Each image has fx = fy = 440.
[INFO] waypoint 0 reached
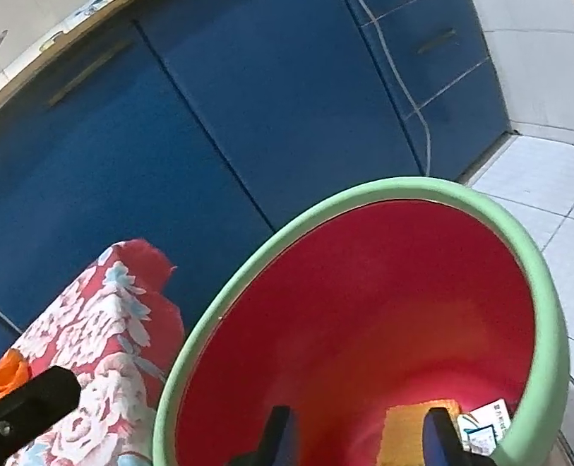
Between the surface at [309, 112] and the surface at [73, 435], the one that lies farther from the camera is the surface at [309, 112].
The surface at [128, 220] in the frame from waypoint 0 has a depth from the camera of 69.5 centimetres.
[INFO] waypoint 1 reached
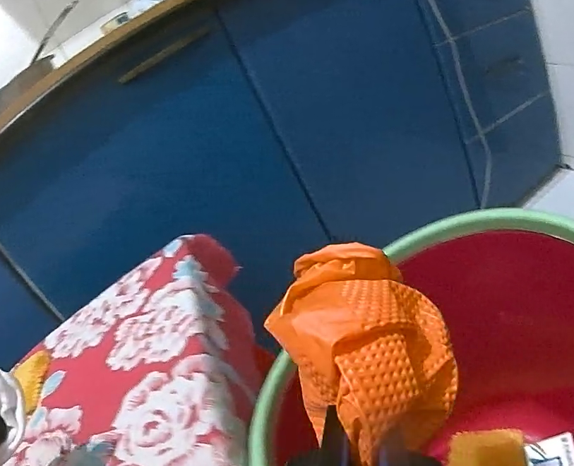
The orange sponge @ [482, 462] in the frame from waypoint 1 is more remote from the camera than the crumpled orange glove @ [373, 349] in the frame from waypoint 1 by 22.6 centimetres.
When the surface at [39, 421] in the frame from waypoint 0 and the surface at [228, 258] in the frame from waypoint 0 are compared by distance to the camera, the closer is the surface at [39, 421] in the frame from waypoint 0.
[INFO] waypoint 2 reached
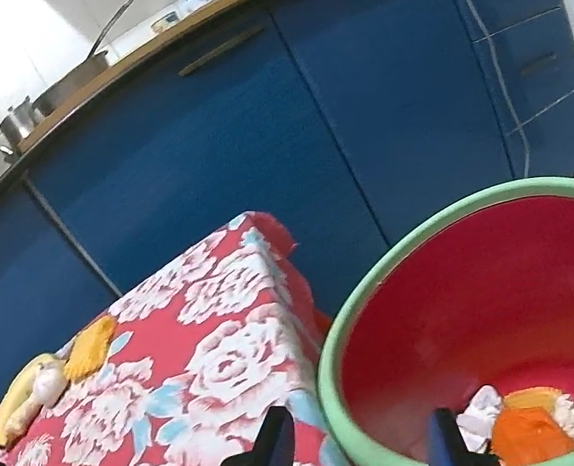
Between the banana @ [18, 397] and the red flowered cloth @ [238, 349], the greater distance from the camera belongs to the banana.
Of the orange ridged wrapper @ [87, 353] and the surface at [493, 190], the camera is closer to the surface at [493, 190].
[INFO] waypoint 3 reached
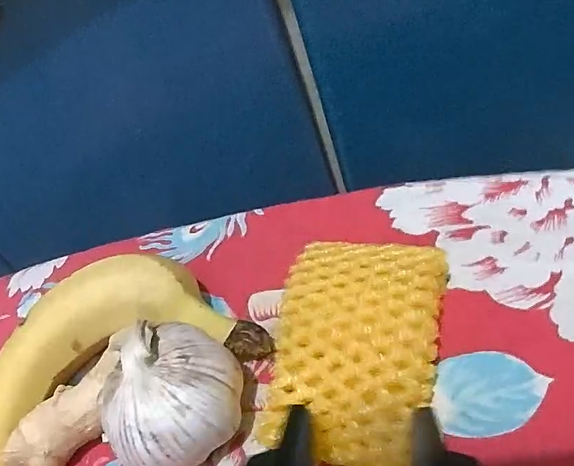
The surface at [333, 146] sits 38.0 centimetres from the camera.
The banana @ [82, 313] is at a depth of 18.2 centimetres.
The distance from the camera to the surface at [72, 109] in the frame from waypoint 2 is 58.4 centimetres.
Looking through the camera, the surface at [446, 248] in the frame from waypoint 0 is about 27.5 centimetres away.
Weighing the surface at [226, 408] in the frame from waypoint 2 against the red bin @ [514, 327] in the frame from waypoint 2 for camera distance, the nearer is the surface at [226, 408] in the frame from waypoint 2.
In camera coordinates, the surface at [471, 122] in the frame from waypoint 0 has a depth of 105.5 centimetres.
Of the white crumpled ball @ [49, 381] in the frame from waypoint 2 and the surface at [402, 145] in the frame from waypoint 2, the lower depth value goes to the white crumpled ball @ [49, 381] in the frame from waypoint 2.
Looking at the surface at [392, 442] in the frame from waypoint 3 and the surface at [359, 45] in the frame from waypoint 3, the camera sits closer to the surface at [392, 442] in the frame from waypoint 3.
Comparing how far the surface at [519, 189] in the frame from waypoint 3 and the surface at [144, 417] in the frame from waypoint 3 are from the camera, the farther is the surface at [519, 189] in the frame from waypoint 3.
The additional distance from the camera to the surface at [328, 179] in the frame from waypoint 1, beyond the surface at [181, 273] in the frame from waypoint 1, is 37.5 centimetres.
